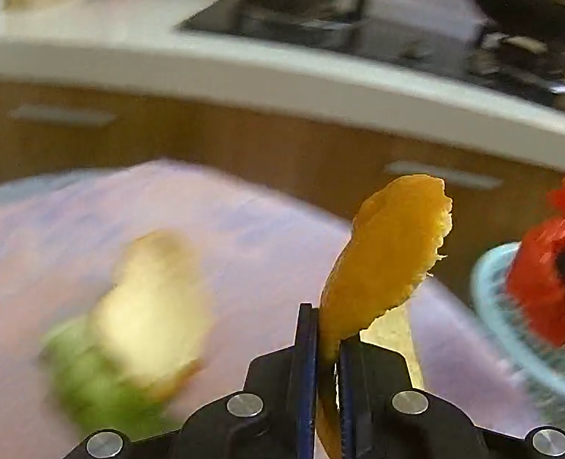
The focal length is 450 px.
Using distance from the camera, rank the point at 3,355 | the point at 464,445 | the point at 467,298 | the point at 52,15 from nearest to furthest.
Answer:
1. the point at 464,445
2. the point at 3,355
3. the point at 52,15
4. the point at 467,298

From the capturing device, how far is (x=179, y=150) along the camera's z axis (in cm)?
51.8

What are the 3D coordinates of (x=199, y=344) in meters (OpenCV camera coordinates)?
(-0.053, 0.073, 0.276)

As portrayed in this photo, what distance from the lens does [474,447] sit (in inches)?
2.39

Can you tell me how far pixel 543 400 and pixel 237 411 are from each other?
435 mm

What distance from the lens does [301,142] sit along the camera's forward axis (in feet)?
1.657

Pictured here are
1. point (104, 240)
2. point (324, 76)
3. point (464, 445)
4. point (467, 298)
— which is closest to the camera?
point (464, 445)

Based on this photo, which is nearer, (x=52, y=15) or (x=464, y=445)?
(x=464, y=445)

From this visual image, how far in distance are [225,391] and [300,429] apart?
20.2 cm

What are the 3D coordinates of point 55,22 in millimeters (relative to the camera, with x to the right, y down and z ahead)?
(-315, -272, 505)

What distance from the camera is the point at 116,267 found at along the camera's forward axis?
330 mm

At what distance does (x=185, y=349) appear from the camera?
26.5 cm

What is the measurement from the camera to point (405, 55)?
1.833 feet

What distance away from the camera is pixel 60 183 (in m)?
0.398

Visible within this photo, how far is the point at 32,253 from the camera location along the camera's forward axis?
320 millimetres

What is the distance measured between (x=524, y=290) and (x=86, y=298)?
0.290 m

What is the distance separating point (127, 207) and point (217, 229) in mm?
85

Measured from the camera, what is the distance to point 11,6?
0.538 metres

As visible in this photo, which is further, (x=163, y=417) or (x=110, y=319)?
(x=110, y=319)

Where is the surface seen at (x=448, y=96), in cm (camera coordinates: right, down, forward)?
(18.5, -14.9, 46.3)

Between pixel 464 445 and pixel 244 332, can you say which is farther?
pixel 244 332

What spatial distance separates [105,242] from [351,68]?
325 millimetres

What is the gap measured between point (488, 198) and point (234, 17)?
43.2cm
